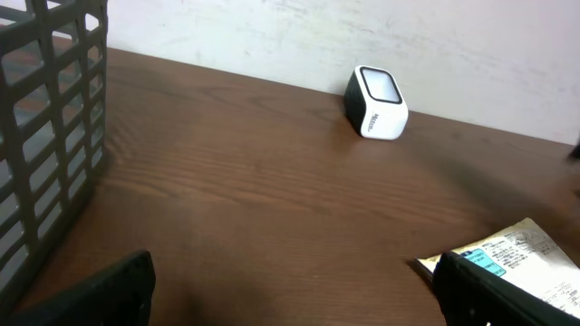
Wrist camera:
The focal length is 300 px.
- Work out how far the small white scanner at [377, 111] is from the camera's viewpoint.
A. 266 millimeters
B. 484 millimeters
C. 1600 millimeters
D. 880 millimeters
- B
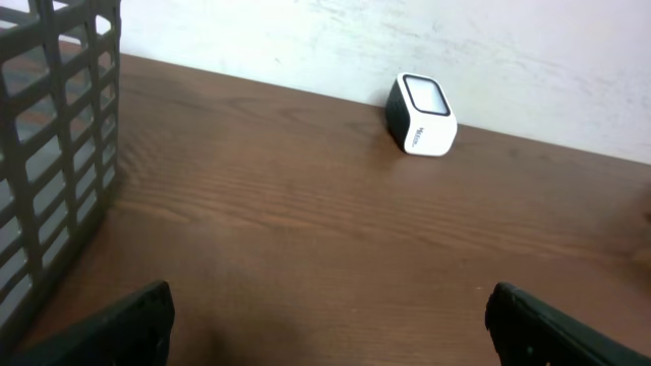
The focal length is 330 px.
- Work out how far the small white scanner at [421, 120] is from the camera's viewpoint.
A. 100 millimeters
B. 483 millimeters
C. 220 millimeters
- B
